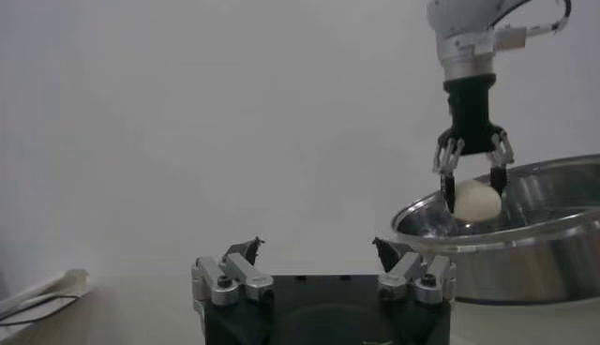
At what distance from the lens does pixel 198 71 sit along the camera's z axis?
0.686 meters

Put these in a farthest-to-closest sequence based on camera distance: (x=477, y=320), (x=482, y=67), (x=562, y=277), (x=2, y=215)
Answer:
(x=2, y=215) → (x=482, y=67) → (x=477, y=320) → (x=562, y=277)

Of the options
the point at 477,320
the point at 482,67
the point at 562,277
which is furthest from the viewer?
the point at 482,67

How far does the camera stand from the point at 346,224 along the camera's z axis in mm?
708

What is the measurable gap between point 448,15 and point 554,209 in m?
0.326

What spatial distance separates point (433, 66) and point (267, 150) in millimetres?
427

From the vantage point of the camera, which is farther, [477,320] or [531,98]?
[531,98]

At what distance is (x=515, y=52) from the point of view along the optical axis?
0.715 m

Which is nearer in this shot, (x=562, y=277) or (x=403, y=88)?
(x=562, y=277)

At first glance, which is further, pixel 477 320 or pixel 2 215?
pixel 2 215

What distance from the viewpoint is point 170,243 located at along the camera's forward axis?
702mm

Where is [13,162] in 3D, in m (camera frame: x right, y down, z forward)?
(-0.650, -0.029, 0.685)

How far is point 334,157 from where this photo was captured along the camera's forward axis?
2.301 ft

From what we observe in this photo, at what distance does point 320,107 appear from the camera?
2.286 feet

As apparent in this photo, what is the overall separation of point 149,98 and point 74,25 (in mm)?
225

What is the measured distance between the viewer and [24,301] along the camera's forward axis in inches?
25.27

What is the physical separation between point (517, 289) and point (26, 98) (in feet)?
3.106

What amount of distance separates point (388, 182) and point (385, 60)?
0.909 feet

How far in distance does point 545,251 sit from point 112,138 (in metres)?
0.782

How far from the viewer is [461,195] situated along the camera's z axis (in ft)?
1.467

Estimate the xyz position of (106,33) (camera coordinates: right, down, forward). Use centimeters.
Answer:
(-43.5, -31.4, 67.5)

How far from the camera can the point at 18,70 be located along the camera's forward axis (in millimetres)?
674

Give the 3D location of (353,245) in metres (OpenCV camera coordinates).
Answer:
(0.117, 0.160, 0.710)
